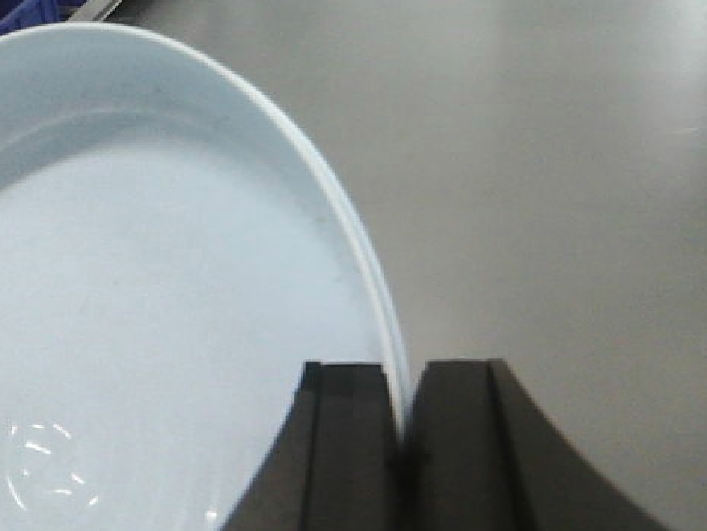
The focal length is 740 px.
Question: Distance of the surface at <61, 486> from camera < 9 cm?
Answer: no

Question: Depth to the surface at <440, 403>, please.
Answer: Roughly 10.2 cm from the viewpoint.

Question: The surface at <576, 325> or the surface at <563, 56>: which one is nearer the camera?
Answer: The surface at <576, 325> is the nearer one.

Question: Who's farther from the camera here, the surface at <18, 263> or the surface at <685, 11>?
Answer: The farther one is the surface at <685, 11>.

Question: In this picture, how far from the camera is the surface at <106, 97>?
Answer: Roughly 17.2 cm.

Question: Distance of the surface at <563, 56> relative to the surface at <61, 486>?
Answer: The distance is about 221.8 cm.

